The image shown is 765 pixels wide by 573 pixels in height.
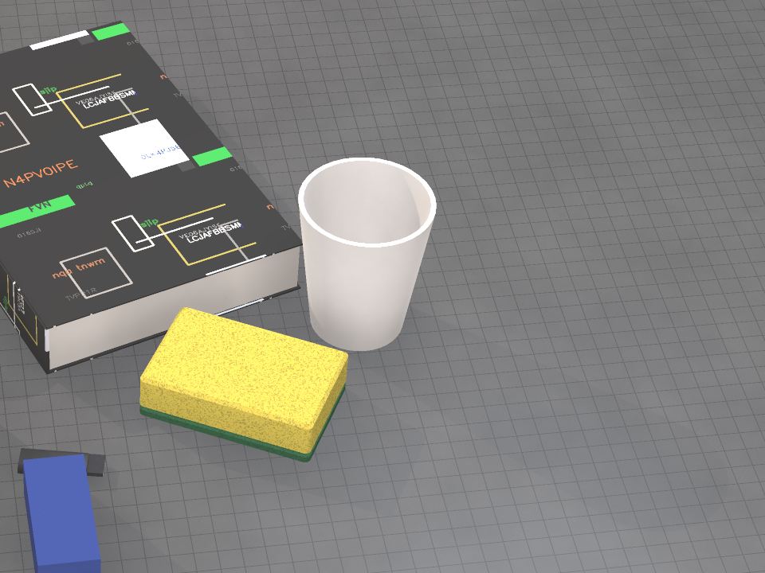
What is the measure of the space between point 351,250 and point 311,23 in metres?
0.339

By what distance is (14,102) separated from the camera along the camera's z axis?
1527 millimetres

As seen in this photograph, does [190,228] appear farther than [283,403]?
Yes

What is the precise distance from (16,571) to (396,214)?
12.22 inches

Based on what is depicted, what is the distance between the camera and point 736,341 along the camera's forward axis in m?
1.468

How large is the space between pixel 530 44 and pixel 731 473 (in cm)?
40.2

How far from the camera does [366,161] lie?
142.4 cm

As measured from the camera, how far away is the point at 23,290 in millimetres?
1402

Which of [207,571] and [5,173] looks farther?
[5,173]

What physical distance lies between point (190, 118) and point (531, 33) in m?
0.276

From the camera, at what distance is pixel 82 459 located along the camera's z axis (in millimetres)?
1321

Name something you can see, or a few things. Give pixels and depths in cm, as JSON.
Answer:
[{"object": "block", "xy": [60, 516], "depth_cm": 129.0}, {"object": "cup", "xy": [362, 274], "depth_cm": 138.6}]

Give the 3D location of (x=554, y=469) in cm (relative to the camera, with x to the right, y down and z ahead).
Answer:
(9.6, 10.2, 137.9)

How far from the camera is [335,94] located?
1.615 m

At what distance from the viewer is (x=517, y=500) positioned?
136.0cm

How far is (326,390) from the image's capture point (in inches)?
53.95

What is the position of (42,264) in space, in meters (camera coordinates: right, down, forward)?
(-0.195, -0.013, 1.419)

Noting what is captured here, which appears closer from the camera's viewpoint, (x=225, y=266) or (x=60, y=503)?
(x=60, y=503)
